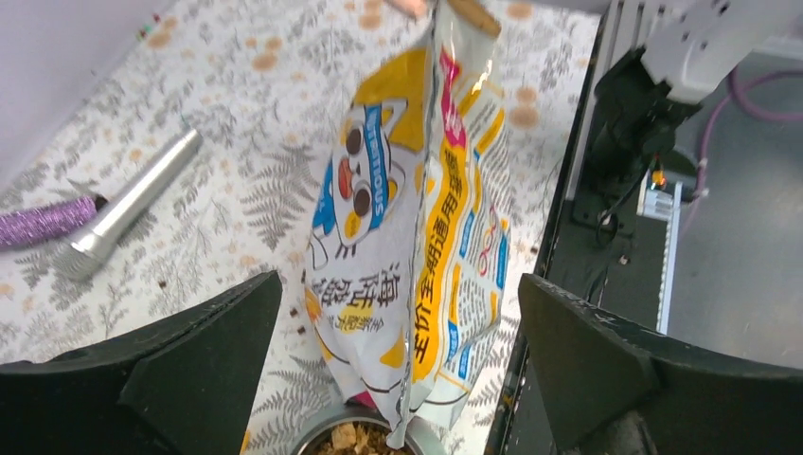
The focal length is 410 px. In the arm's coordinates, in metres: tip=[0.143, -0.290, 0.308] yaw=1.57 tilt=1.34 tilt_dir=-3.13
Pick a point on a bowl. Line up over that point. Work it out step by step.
Bowl: at (352, 411)
Spot straight below the gripper: (407, 324)
Offset right in the image ≈ -0.061 m
Offset up in the image ≈ -0.030 m
Image right, in the arm's axes = (cos(yaw), sin(yaw)) = (cos(1.57), sin(1.57)) = (0.001, 1.000)
Image up, in the arm's axes = (-sin(yaw), cos(yaw)) = (-1.000, 0.001)
Move = offset right * image right + offset up * image up = -0.061 * (0.001, 1.000) + (-0.030) * (-1.000, 0.001) = (0.030, -0.061) m
Goal = tip + move = (0.143, -0.290) + (0.030, -0.061) = (0.173, -0.351) m
Distance to move = sqrt(0.030^2 + (-0.061)^2) = 0.068 m
Lined up already (within 0.02 m)? 0.068 >= 0.02, so no
